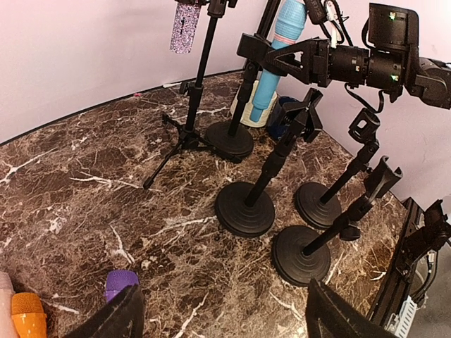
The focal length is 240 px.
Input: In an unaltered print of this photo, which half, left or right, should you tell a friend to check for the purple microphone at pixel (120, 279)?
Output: left
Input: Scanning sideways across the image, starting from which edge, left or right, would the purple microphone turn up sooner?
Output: left
